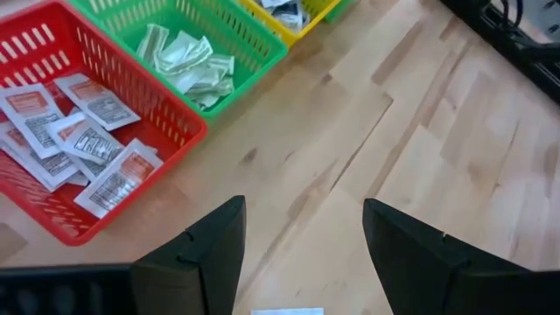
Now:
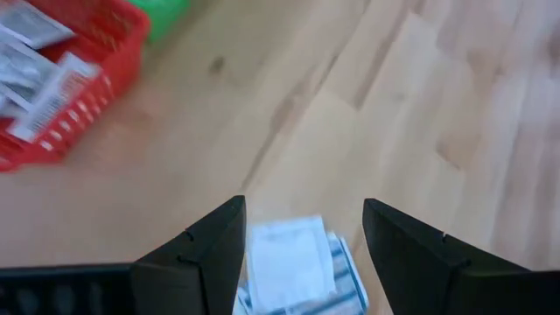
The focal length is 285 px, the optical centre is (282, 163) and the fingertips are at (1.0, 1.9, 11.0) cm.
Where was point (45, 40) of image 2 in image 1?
[117, 123]
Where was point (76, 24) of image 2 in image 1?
[142, 112]
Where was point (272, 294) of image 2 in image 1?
out of view
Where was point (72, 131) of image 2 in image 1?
[122, 204]
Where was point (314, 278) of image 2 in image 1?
out of view
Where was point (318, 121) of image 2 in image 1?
[330, 216]
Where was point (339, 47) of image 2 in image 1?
[355, 150]
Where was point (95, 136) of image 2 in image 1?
[139, 208]
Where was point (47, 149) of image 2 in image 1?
[99, 217]
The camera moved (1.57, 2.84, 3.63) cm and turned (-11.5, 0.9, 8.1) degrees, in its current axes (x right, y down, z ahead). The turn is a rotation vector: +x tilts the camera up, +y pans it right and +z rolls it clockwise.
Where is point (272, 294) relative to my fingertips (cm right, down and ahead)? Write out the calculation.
Match in image 1: out of view, so can't triangulate
Depth ~ 22.2 cm
Right of the camera = (x - centre x) * depth / focal length = (272 - 282) * 22.2 / 285 = -0.8 cm
Down from the camera = (y - centre y) * depth / focal length = (294 - 163) * 22.2 / 285 = 10.2 cm
From the fingertips = (right, down, depth) - fingertips = (-0.8, 10.2, 22.2) - (1.0, 1.9, 11.0) = (-1.8, 8.3, 11.2) cm
Between the fingers? no
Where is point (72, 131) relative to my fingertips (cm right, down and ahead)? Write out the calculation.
Match in image 1: (122, 204)
Lens distortion: small
With the camera's turn undone = (122, 204) rotated by (11.5, -0.9, -8.1) degrees = (122, 169)
Parallax in x = 122 - 72 = 50 px
Pixels from centre = 122 - 282 = -160 px
Depth = (focal length * move right - pixels from centre * move ahead) / parallax = (285 * 1.57 - (-160) * 3.63) / 50 = (447.45 - (-580.8)) / 50 = 1028.25 / 50 = 20.6 cm
Right of the camera ~ -15.4 cm
Down from the camera ~ -2.3 cm
From the fingertips = (right, down, depth) - fingertips = (-15.4, -2.3, 20.6) - (1.0, 1.9, 11.0) = (-16.4, -4.2, 9.6) cm
Between the fingers? no
